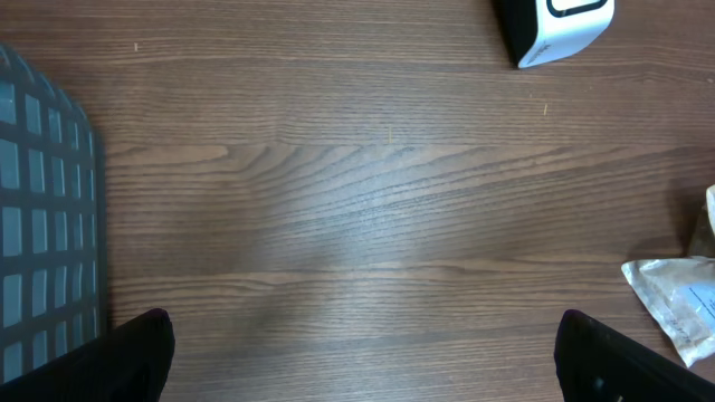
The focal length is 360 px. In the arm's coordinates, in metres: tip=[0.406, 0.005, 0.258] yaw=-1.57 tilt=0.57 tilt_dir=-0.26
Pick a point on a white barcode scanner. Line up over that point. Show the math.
White barcode scanner: at (552, 27)
Going straight down, the gripper lands at: (314, 262)
Gap right in the picture ≈ 0.220 m
Gap up in the picture ≈ 0.228 m
Picture right, in the arm's axes = (cos(yaw), sin(yaw)) = (cos(-1.57), sin(-1.57)) = (0.001, -1.000)
Picture up, in the arm's axes = (-sin(yaw), cos(yaw)) = (1.000, 0.001)
Move = gap right · picture right + gap up · picture up = 0.220 · (0.001, -1.000) + 0.228 · (1.000, 0.001) = (0.228, -0.220) m
New position = tip + move = (0.406, 0.005) + (0.228, -0.220) = (0.634, -0.215) m
Distance to move = √(0.228² + (-0.220)²) = 0.317 m
Already lined up (within 0.02 m)? 0.317 ≥ 0.02, so no
